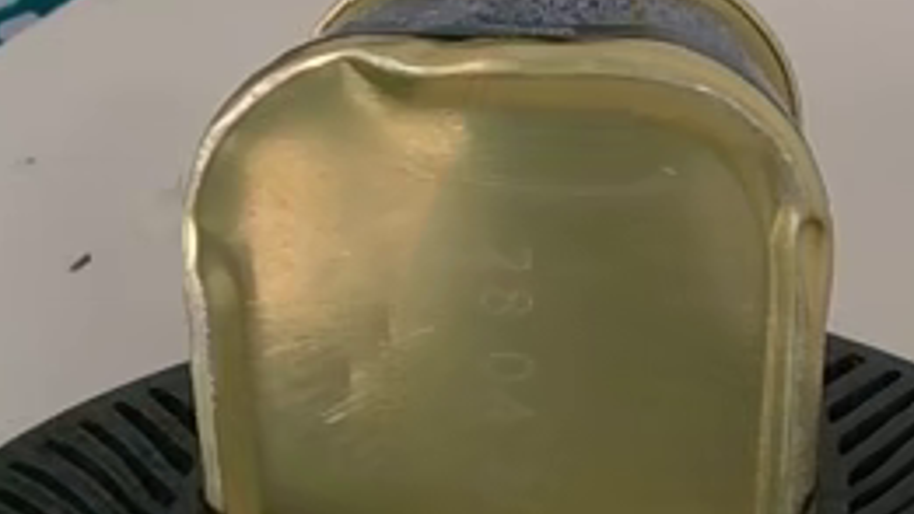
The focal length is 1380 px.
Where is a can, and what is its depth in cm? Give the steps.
Position in the image: (509, 232)
Edge pixels: (208, 498), (807, 498)
Apparent size = 807 − 208 = 599 px
True size ≈ 4.4 cm
Distance from the camera = focal length × true size / apparent size = 1380 × 4.4 / 599 = 10.1 cm
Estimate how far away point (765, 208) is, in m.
0.093
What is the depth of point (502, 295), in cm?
9.5
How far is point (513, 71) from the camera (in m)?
0.091
